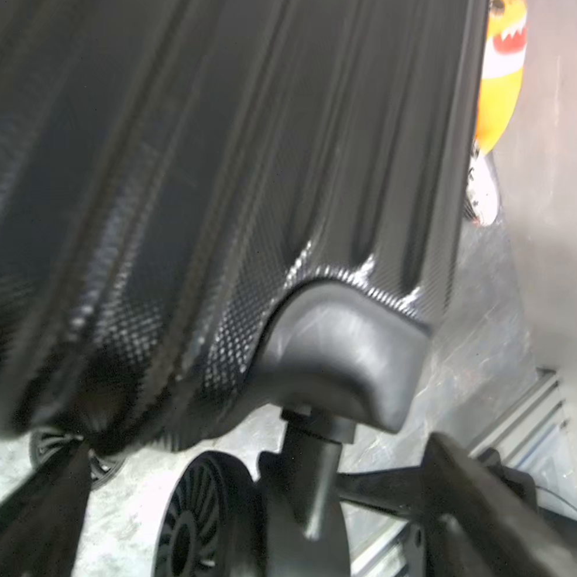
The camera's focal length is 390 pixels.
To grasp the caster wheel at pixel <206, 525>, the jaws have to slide left.
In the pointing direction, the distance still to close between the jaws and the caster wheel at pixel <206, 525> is 0.7 centimetres.
